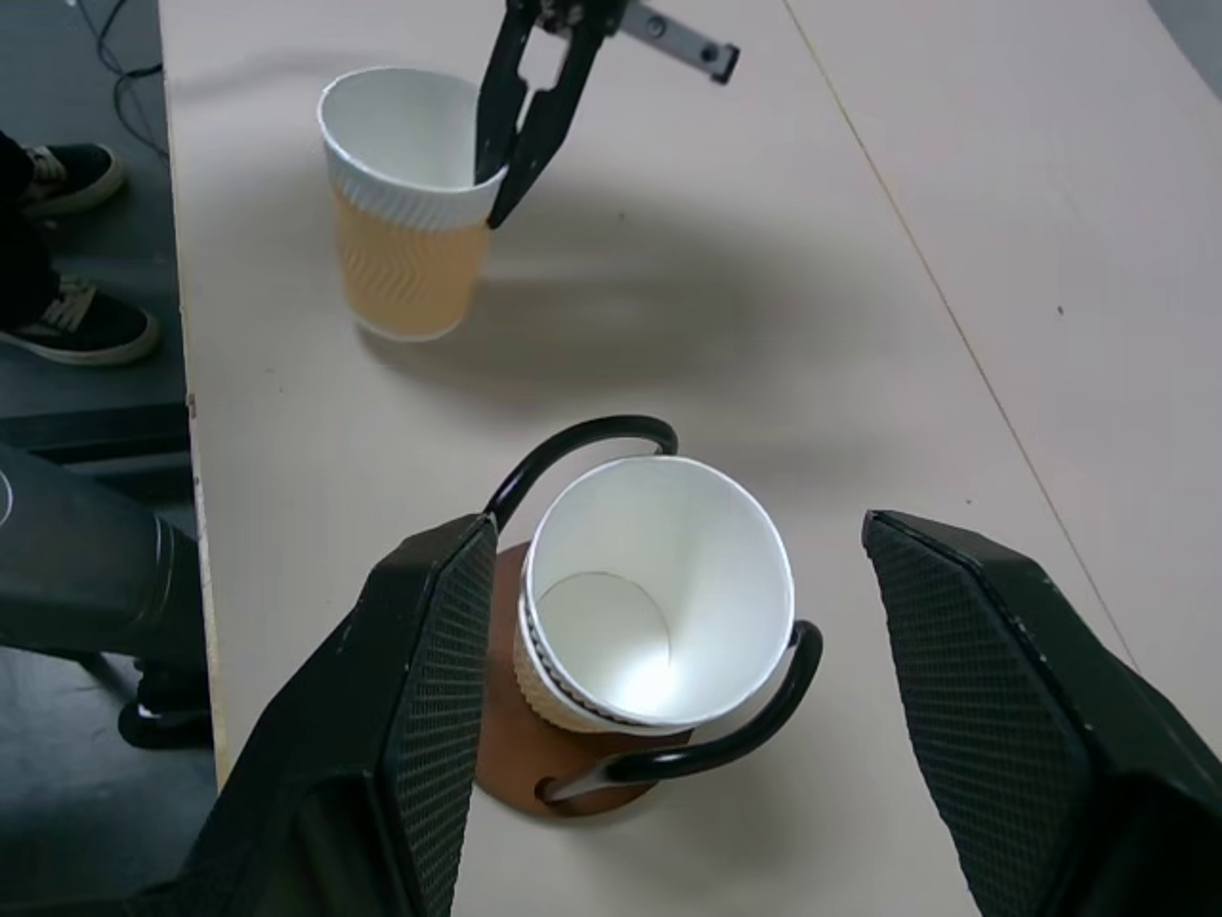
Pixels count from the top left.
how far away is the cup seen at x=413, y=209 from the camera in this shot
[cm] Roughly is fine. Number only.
26
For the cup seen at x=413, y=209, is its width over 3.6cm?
Yes.
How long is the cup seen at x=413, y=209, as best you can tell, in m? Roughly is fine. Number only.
0.10
